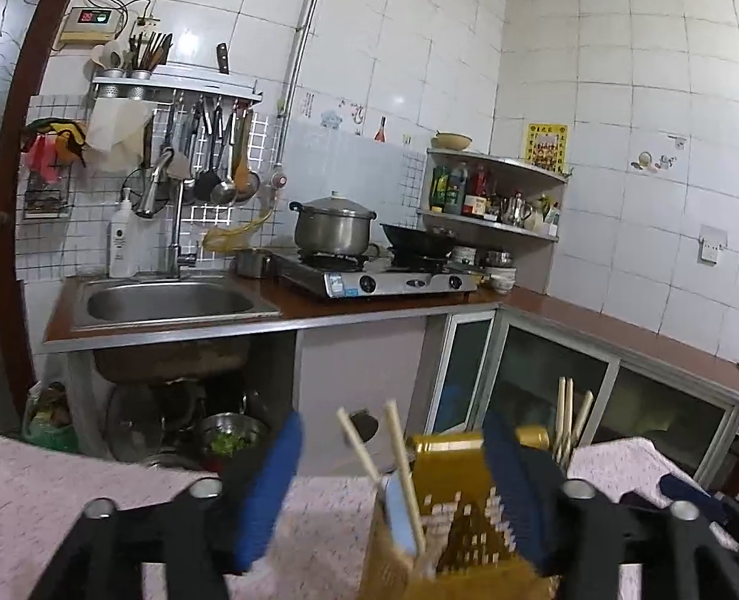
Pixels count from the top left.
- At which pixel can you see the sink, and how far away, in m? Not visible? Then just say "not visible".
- (168,301), 0.95 m
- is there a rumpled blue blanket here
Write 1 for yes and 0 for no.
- 0
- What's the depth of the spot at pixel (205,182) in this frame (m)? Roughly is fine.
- 1.12 m
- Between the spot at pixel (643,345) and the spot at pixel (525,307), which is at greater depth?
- the spot at pixel (525,307)
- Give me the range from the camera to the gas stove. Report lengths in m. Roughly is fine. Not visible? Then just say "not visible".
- 1.18 m
